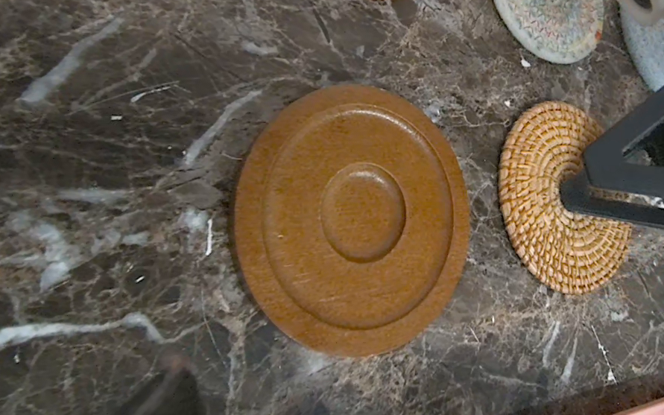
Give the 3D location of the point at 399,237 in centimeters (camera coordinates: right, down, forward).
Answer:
(3.2, 1.2, 23.4)

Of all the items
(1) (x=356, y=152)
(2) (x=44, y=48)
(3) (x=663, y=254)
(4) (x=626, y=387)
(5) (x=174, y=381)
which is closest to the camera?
(5) (x=174, y=381)

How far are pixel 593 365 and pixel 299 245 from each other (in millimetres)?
184

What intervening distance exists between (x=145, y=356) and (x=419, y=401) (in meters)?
0.113

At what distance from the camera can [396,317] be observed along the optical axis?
0.750 ft

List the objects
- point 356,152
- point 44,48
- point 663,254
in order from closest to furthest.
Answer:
point 44,48, point 356,152, point 663,254

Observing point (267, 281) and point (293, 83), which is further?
point (293, 83)

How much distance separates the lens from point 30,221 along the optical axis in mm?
197

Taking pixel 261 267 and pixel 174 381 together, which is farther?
pixel 261 267

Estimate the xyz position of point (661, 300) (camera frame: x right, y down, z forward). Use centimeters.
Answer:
(21.4, 5.9, 30.2)

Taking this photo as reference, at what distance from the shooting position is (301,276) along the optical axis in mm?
216

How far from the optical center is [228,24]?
224 mm

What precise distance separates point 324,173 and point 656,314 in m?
0.237

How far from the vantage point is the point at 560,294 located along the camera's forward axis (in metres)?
0.273

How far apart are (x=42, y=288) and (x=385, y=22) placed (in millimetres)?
170

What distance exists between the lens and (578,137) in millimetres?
287

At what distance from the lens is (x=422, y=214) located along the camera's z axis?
0.782 ft

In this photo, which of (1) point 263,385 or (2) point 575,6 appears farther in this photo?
(2) point 575,6

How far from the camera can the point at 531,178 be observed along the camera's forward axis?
270mm

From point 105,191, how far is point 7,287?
37 mm

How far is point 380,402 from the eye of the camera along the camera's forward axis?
0.233 m

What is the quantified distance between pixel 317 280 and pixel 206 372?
48 mm

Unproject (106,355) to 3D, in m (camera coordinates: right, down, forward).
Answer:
(-0.071, 0.044, 0.201)
